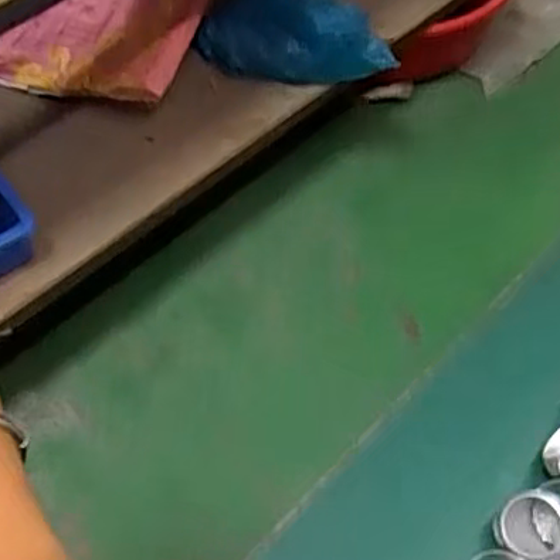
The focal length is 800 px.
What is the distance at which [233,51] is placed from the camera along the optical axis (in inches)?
46.37

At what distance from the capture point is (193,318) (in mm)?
1215

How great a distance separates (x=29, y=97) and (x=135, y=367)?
0.441 metres

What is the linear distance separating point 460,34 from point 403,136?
19.9cm

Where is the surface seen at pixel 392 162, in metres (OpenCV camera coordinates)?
(0.190, -0.202, 1.358)

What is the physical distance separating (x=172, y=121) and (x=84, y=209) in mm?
176

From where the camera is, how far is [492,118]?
54.22 inches

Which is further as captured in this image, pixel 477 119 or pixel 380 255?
pixel 477 119

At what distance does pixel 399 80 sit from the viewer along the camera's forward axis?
1.362 meters

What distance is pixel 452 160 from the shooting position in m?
1.345

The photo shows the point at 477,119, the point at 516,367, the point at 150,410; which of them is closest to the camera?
the point at 516,367

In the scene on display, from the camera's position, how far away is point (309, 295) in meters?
1.213

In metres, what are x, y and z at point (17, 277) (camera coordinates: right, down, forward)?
(-0.327, -0.005, 0.988)

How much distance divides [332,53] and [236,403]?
50.3cm

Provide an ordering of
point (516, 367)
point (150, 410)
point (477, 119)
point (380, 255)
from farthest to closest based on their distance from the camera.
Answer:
point (477, 119) → point (380, 255) → point (150, 410) → point (516, 367)

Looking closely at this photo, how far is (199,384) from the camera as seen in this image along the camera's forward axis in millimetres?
1135

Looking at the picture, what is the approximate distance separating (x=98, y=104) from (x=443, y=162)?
57.5cm

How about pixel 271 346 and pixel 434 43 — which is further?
pixel 434 43

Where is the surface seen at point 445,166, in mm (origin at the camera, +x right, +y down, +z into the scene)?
(277, -192, 1341)

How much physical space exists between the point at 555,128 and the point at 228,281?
0.609 meters

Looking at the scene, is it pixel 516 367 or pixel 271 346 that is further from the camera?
pixel 271 346

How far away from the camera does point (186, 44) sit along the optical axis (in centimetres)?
117.6

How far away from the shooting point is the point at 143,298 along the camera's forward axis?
124.0 centimetres
